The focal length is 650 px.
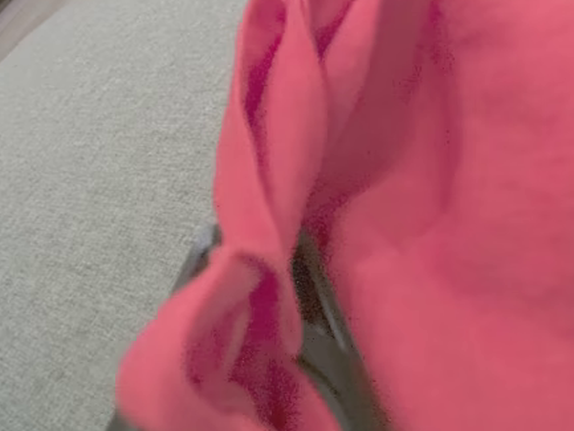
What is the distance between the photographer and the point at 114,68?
13.20 inches

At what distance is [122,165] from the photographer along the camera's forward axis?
260mm

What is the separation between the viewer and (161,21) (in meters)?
0.352

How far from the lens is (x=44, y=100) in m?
0.354

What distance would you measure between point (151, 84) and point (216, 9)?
0.191 feet

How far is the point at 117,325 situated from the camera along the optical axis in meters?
0.201

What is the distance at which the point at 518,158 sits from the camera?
10.6 cm

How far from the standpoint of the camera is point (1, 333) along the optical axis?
0.757 feet

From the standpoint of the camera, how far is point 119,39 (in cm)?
36.2

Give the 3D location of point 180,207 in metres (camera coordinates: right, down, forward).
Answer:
(-0.037, -0.003, 0.223)

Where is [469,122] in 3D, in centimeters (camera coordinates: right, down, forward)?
(3.0, -1.6, 11.1)

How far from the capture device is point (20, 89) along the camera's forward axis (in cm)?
39.2

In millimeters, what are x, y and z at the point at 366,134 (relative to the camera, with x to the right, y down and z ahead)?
(13, -14, 112)
